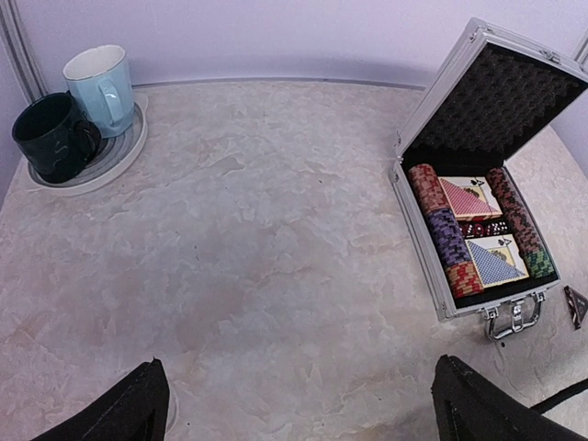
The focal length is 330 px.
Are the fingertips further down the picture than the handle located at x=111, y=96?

yes

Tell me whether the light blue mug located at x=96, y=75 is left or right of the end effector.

left

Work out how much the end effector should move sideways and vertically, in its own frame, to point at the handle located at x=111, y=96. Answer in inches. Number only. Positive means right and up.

-8.1, 3.1

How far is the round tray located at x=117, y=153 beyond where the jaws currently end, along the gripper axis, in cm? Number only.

31.4

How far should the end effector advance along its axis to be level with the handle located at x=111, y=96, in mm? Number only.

275

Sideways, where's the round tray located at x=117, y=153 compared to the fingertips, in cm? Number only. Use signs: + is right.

-23.2

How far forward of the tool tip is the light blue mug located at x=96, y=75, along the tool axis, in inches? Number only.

10.7

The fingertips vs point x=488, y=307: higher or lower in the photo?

lower

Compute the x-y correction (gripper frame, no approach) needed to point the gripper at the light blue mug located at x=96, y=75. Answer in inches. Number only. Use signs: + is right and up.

-8.7, 4.1

